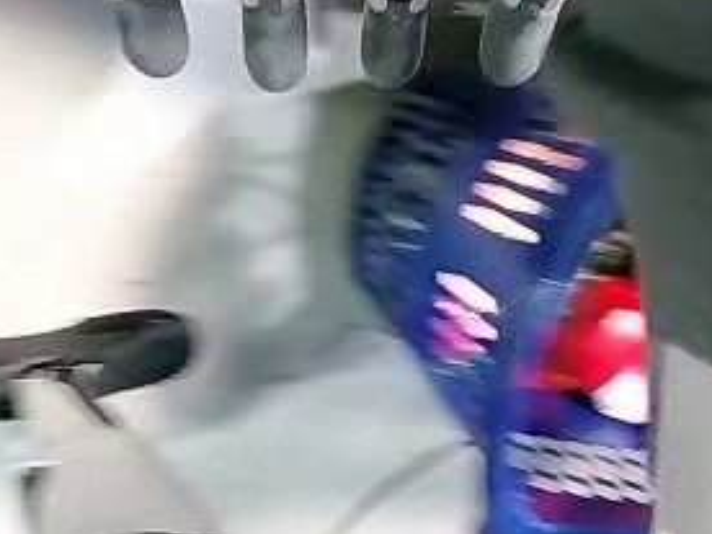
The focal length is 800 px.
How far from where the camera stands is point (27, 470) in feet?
1.603

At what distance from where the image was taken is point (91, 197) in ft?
2.056

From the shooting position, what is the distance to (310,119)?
26.52 inches

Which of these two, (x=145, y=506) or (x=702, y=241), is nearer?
(x=702, y=241)

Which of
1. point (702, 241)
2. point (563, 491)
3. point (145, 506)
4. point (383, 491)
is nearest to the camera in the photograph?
point (702, 241)

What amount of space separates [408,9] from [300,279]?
565mm

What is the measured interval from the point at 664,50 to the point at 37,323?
65.6 centimetres

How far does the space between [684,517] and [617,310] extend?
21.84 inches

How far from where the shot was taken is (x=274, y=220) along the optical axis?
69.1 centimetres

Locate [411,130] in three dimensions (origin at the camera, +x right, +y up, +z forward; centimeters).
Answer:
(3.8, 9.5, 57.0)

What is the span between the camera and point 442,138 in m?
0.538

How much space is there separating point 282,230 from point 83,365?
0.200 meters

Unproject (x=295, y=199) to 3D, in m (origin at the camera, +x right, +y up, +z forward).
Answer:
(-0.052, 0.057, 0.692)

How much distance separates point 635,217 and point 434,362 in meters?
0.453

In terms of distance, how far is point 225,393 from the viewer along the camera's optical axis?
731mm

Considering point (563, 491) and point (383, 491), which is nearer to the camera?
point (563, 491)

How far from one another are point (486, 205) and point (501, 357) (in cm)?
9.8

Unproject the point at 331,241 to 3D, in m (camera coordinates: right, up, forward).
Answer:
(-0.022, 0.023, 0.720)

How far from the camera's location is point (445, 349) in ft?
1.621

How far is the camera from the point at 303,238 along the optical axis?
0.707 m

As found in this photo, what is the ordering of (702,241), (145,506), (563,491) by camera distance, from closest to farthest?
(702,241) → (145,506) → (563,491)

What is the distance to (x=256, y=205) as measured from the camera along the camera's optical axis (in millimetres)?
680

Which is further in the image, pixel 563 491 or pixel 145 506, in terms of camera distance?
pixel 563 491
